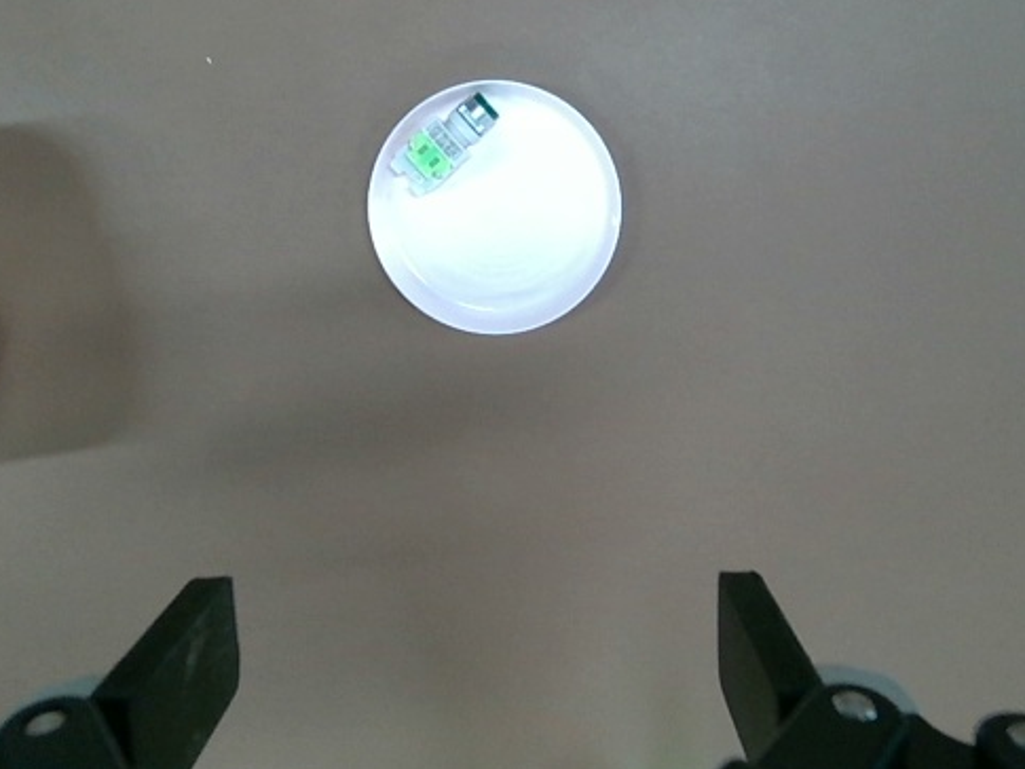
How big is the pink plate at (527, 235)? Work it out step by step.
True span ≈ 18.8 cm
Opposite edges: (366, 208), (622, 208)
Span in the image = 622 - 366 = 256 px
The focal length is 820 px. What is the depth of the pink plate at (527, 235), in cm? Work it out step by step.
Distance from the camera = focal length * true span / span in the image = 820 * 18.8 / 256 = 60.2 cm
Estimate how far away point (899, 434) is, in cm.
63.3
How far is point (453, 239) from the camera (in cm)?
61.5
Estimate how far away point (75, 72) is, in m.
0.61
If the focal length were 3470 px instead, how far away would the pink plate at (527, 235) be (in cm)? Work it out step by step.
Distance from the camera = focal length * true span / span in the image = 3470 * 18.8 / 256 = 254.8 cm
